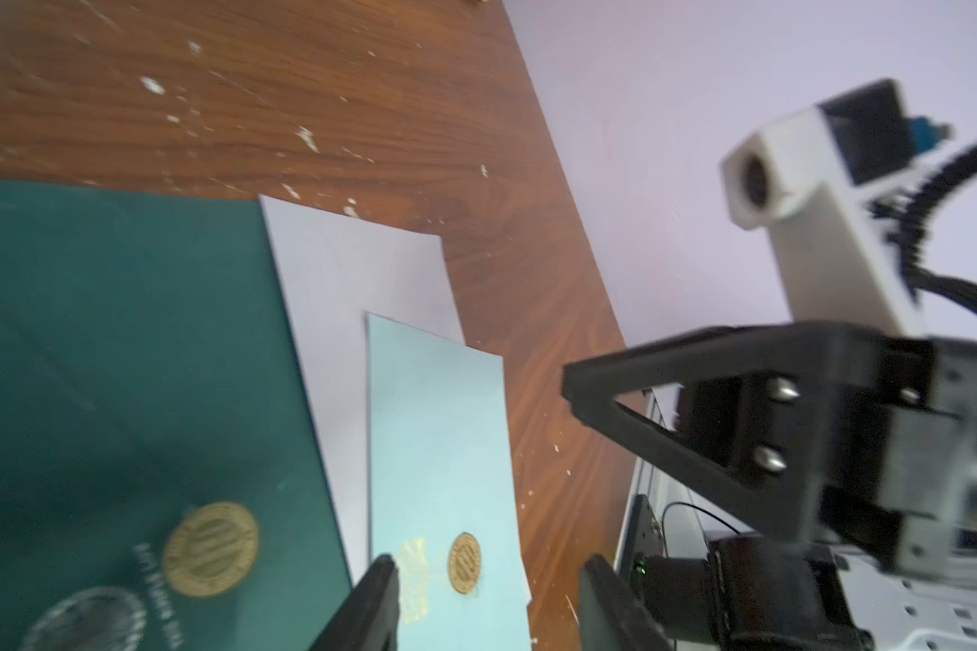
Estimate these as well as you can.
- required lateral move for the gold round seal at pixel column 210, row 550: left
- approach-axis distance from fingertips to the gold round seal at pixel column 210, row 550: 0.5 inches
